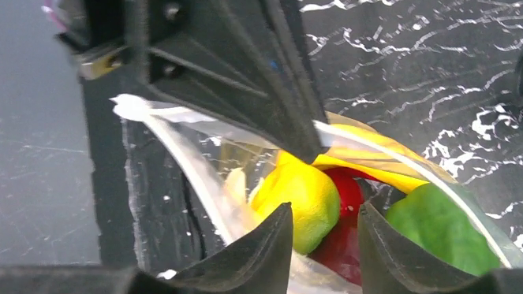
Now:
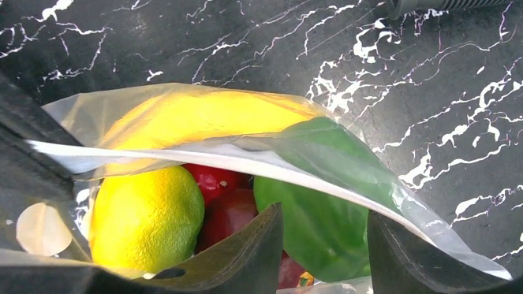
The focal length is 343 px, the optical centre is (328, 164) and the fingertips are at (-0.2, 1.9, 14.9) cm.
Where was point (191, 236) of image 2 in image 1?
[322, 233]
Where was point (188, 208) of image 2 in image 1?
[329, 210]
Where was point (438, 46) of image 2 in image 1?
out of view
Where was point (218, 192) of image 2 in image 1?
[341, 211]
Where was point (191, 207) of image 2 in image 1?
[331, 211]
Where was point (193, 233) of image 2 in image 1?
[324, 232]
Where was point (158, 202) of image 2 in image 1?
[314, 196]
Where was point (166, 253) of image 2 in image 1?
[302, 237]
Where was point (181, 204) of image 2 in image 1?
[326, 205]
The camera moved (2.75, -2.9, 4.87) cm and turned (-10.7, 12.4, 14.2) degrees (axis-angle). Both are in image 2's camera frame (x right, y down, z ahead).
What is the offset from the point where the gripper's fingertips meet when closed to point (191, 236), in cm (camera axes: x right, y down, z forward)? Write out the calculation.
Match in image 1: (322, 233)
Lens distortion: small
With the camera's turn undone = (322, 233) rotated by (10.7, -12.4, -14.2) degrees = (257, 178)
Parallax in x = 257 - 191 = 66 px
Pixels from centre = 257 - 328 = -71 px
Depth = (focal length × move right - pixels from centre × move ahead) / parallax = (343 × 2.75 - (-71) × 4.87) / 66 = (943.25 - (-345.77)) / 66 = 1289.02 / 66 = 19.5 cm
Right of the camera = (x - centre x) × depth / focal length = (191 - 328) × 19.5 / 343 = -7.8 cm
Down from the camera = (y - centre y) × depth / focal length = (236 - 164) × 19.5 / 343 = 4.1 cm
From the fingertips = (right, down, depth) - fingertips = (-7.8, 4.1, 19.5) - (-0.2, 1.9, 14.9) = (-7.6, 2.2, 4.6) cm
Between the fingers? no
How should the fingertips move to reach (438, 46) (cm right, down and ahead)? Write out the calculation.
Match in image 1: out of view, so can't triangulate
Depth by eye ≈ 32.8 cm
Right of the camera = (x - centre x) × depth / focal length = (438 - 328) × 32.8 / 343 = 10.5 cm
Down from the camera = (y - centre y) × depth / focal length = (46 - 164) × 32.8 / 343 = -11.3 cm
From the fingertips = (right, down, depth) - fingertips = (10.5, -11.3, 32.8) - (-0.2, 1.9, 14.9) = (10.7, -13.2, 17.9) cm
Between the fingers? no
